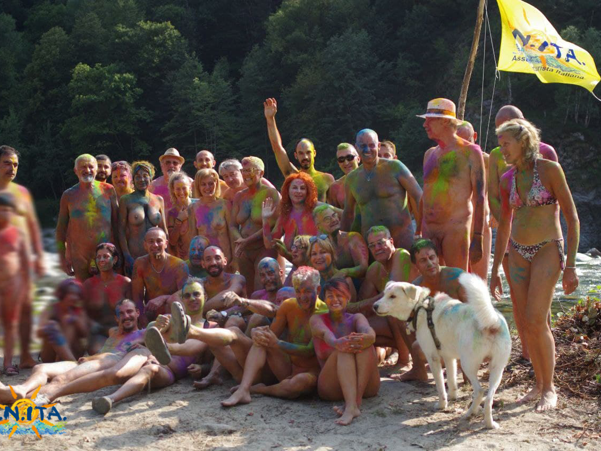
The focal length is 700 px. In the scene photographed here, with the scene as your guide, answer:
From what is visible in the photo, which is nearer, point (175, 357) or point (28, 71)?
point (28, 71)

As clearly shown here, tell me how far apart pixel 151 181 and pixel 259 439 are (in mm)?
4275

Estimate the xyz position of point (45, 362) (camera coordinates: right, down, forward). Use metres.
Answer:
(-2.08, 1.12, 5.77)

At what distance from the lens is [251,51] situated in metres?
50.8

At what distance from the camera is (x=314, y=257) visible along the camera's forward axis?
604 cm

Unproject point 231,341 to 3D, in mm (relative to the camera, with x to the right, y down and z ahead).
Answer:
(-553, 930, 5639)

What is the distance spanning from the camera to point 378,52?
44.1m

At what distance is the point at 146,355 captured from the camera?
585 cm

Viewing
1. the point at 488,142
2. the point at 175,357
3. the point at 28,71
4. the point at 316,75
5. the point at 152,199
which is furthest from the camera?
the point at 316,75

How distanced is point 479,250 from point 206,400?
2.59 meters

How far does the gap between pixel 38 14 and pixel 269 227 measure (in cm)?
472

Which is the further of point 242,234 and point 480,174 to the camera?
point 242,234

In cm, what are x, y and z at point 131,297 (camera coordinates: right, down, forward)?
(-163, 69, 680)

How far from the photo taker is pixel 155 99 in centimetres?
4322

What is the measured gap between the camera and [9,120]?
1.27 m

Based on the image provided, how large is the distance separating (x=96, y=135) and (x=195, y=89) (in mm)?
38882

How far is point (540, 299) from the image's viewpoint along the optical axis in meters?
4.91

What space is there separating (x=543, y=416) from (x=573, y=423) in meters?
0.21

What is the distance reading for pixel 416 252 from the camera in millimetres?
5494

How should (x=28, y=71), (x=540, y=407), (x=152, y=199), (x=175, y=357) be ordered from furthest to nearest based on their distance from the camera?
1. (x=152, y=199)
2. (x=175, y=357)
3. (x=540, y=407)
4. (x=28, y=71)

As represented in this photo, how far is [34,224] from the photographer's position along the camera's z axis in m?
1.06

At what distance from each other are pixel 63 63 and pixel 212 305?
4.45 meters

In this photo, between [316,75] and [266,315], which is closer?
[266,315]
